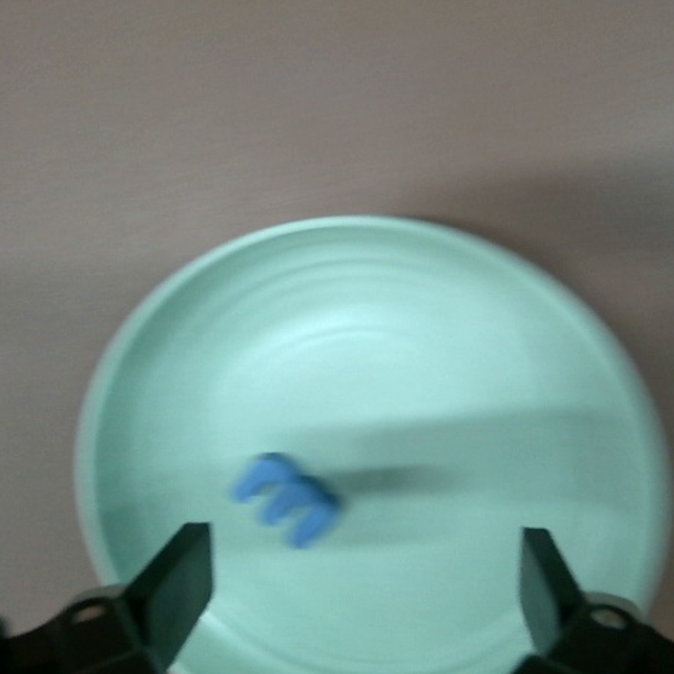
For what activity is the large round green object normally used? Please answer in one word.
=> Dining
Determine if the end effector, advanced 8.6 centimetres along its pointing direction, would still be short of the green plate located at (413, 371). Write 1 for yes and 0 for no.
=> 0
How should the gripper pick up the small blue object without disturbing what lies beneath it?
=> Pinch it gently and lift straight up.
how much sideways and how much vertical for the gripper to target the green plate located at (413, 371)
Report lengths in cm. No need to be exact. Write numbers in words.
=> Right: one centimetre; up: five centimetres
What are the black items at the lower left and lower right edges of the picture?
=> The gripper's fingers
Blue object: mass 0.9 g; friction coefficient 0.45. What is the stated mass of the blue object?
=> 0.9 g
